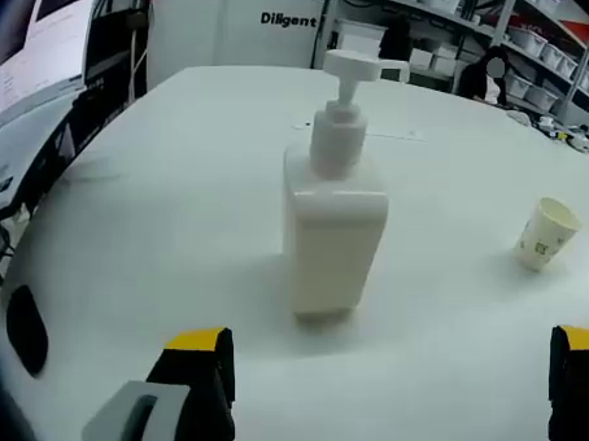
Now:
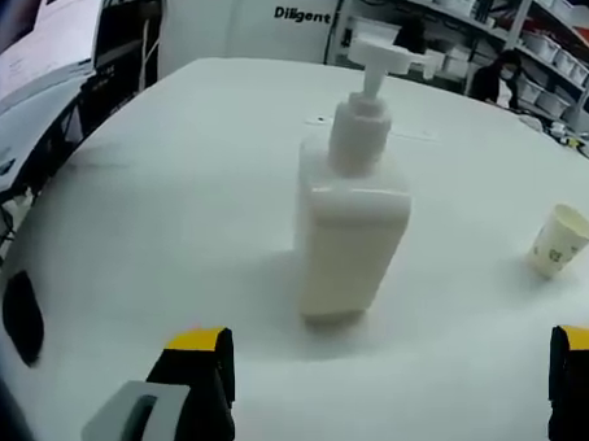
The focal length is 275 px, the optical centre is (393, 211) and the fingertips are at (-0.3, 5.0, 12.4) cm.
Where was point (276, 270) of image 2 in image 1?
[267, 272]
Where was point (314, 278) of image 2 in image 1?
[302, 278]
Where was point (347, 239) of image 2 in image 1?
[329, 239]
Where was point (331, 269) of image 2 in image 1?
[317, 268]
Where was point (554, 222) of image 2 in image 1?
[540, 215]
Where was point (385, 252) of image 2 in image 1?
[367, 250]
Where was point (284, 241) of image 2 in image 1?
[274, 245]
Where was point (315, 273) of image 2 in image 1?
[303, 273]
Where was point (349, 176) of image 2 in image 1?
[329, 179]
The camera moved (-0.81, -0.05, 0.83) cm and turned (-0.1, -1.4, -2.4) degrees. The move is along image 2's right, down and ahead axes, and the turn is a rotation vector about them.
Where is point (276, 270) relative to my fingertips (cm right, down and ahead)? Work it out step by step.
Match in image 1: (267, 272)
Lens distortion: too large to triangulate
Depth ~ 22.9 cm
Right of the camera ~ -10.6 cm
Down from the camera ~ 5.3 cm
Offset = (right, down, depth) - fingertips = (-10.6, 5.3, 22.9) - (-0.3, 5.0, 12.4) = (-10.3, 0.3, 10.5) cm
Would closing now pinch that exact spot? no
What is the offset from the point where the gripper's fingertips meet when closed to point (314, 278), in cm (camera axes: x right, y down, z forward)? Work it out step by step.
Match in image 1: (302, 278)
Lens distortion: small
Corrected for the turn = (302, 278) rotated by (0.1, 1.4, 2.4) degrees = (307, 273)
Disparity in x = 307 - 314 = -7 px, too small to triangulate
Depth ~ 16.3 cm
Right of the camera ~ -4.9 cm
Down from the camera ~ 4.1 cm
Offset = (right, down, depth) - fingertips = (-4.9, 4.1, 16.3) - (-0.3, 5.0, 12.4) = (-4.6, -0.9, 3.9) cm
Would closing now pinch that exact spot? no
